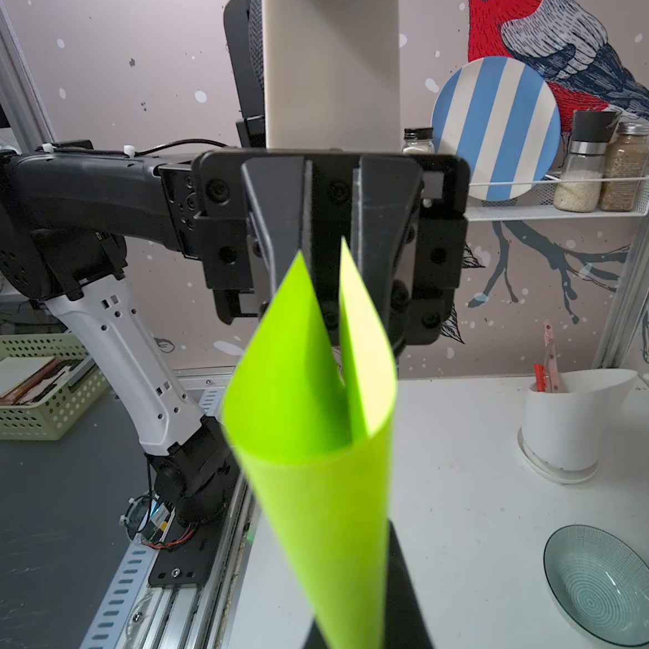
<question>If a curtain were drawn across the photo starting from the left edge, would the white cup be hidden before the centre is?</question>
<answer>No.</answer>
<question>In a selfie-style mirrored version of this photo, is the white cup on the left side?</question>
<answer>Yes.</answer>
